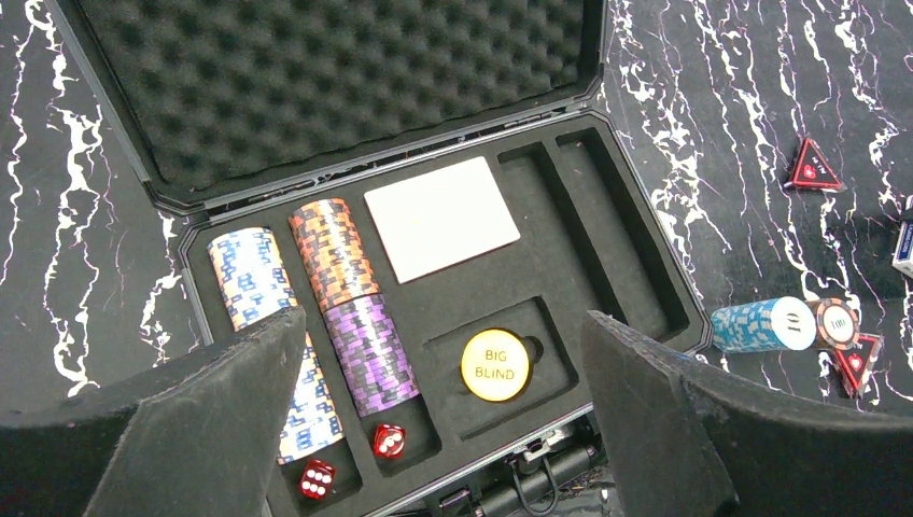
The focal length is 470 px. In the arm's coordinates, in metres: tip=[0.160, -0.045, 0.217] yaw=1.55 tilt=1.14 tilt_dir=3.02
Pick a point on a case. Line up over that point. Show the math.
Case: at (283, 102)
Going straight down, the gripper lands at: (393, 348)
Error right in the image: about -0.077 m
Error up in the image: about 0.153 m
Image right, in the arm's axes = (cos(yaw), sin(yaw)) = (cos(1.55), sin(1.55)) = (0.021, 1.000)
Image up, in the arm's axes = (-sin(yaw), cos(yaw)) = (-1.000, 0.021)
Move = error right * image right + error up * image up = -0.077 * (0.021, 1.000) + 0.153 * (-1.000, 0.021) = (-0.155, -0.074) m
Target = tip + move = (0.160, -0.045) + (-0.155, -0.074) = (0.005, -0.119) m
Distance to move = sqrt((-0.155)^2 + (-0.074)^2) = 0.172 m
Lined up before the move (within 0.02 m)? 0.172 >= 0.02, so no
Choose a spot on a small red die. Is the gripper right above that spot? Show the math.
Small red die: at (391, 433)
Going straight down, the gripper lands at: (393, 348)
Error right in the image: about 0.002 m
Error up in the image: about -0.050 m
Image right, in the arm's axes = (cos(yaw), sin(yaw)) = (cos(1.55), sin(1.55)) = (0.021, 1.000)
Image up, in the arm's axes = (-sin(yaw), cos(yaw)) = (-1.000, 0.021)
Move = error right * image right + error up * image up = 0.002 * (0.021, 1.000) + (-0.050) * (-1.000, 0.021) = (0.050, 0.001) m
Target = tip + move = (0.160, -0.045) + (0.050, 0.001) = (0.210, -0.044) m
Distance to move = sqrt(0.050^2 + 0.001^2) = 0.050 m
Lined up (within 0.02 m)? 0.050 >= 0.02, so no
